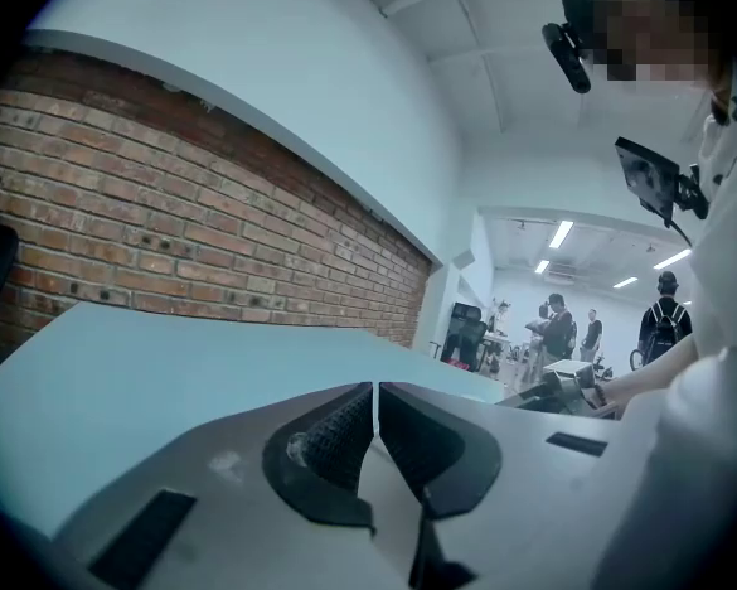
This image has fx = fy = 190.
(1) the depth at the spot at (454,185)?
[A] 1.057 metres
[B] 2.596 metres
[C] 1.657 metres
[D] 4.067 metres
Solution: C
(2) How far do you reckon the spot at (382,459) is from the spot at (202,359)?
[A] 0.182 metres
[B] 0.389 metres
Solution: B
(3) is the camera less than 0.6 metres away from the spot at (347,288)
[A] No
[B] Yes
Solution: A
(4) Depth check: is the spot at (202,359) in front of the spot at (373,252) from the camera's point of view?
[A] No
[B] Yes
Solution: B
